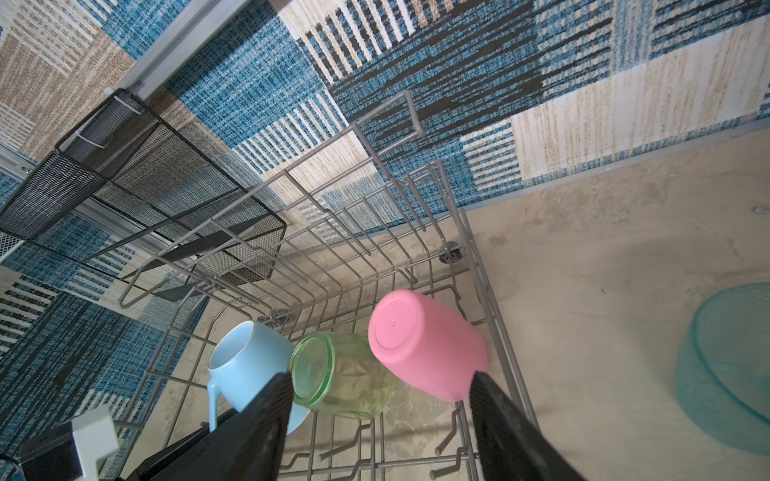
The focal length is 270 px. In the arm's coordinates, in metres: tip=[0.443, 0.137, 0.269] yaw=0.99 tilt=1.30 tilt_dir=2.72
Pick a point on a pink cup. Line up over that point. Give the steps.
Pink cup: pixel (425, 346)
Where the gripper would land: (512, 473)
Error right in the image ≈ -0.016 m
Error up in the image ≈ 0.059 m
Image right, in the arm's axes = (cos(yaw), sin(yaw)) = (cos(0.99), sin(0.99)) = (0.549, 0.836)
Image up, in the arm's axes = (-sin(yaw), cos(yaw)) = (-0.836, 0.549)
Move = error right × image right + error up × image up = -0.016 × (0.549, 0.836) + 0.059 × (-0.836, 0.549) = (-0.058, 0.019) m
Target = tip + move = (0.443, 0.137) + (-0.058, 0.019) = (0.385, 0.156) m
Length of the move = √((-0.058)² + 0.019²) = 0.061 m
Lined up before the move (within 0.02 m)? 0.061 ≥ 0.02, so no
